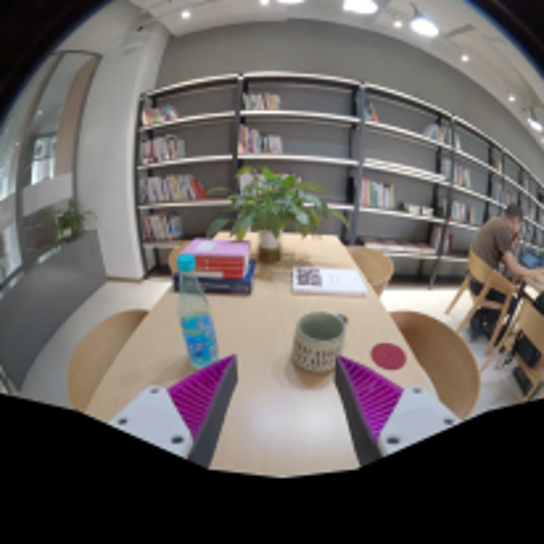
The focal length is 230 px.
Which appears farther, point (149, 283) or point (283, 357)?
point (149, 283)

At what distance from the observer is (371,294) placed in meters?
0.70

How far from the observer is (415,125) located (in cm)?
170.6

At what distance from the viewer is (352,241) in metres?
2.06

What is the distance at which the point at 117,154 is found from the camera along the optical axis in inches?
65.92

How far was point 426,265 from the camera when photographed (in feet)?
7.74

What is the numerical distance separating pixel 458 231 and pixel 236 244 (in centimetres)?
281.3

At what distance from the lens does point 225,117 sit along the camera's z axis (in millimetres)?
1696

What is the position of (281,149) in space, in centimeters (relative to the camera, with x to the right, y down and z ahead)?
(7.3, -111.8, 189.5)

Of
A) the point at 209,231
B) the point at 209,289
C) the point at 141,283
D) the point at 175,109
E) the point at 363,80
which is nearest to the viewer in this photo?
the point at 209,289

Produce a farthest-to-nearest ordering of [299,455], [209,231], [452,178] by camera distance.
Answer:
[452,178], [209,231], [299,455]

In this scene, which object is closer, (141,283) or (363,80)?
(363,80)

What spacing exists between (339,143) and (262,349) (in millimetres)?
2120

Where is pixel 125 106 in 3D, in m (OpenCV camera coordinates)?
(-1.501, -1.627, 1.443)

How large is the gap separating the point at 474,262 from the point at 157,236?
115.44 inches

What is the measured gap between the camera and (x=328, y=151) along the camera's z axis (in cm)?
196.3

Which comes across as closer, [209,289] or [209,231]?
[209,289]

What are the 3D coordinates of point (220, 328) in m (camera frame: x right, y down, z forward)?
(-0.126, 0.138, 0.543)

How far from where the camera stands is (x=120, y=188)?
1837mm

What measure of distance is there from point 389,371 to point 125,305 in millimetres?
2246

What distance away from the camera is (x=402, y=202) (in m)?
2.10

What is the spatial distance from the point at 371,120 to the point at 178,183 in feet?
6.31

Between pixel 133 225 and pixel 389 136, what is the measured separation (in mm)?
2784
